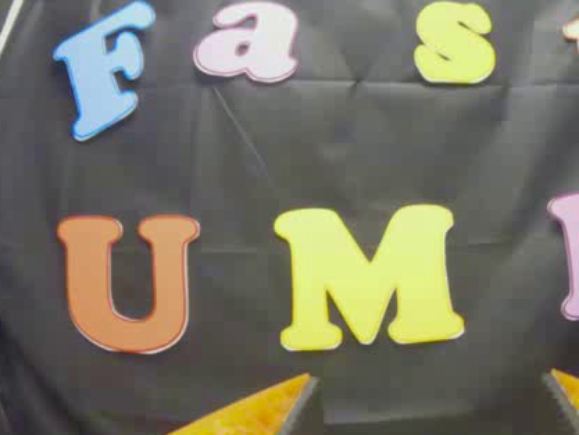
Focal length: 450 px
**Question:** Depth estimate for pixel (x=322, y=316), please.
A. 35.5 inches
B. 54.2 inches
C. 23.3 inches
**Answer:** A.

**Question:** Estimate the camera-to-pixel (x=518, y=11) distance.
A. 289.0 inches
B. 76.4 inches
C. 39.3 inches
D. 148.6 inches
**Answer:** C.

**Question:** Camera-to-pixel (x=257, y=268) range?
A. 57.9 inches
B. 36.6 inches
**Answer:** B.

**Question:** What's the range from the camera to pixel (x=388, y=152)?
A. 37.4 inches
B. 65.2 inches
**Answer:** A.

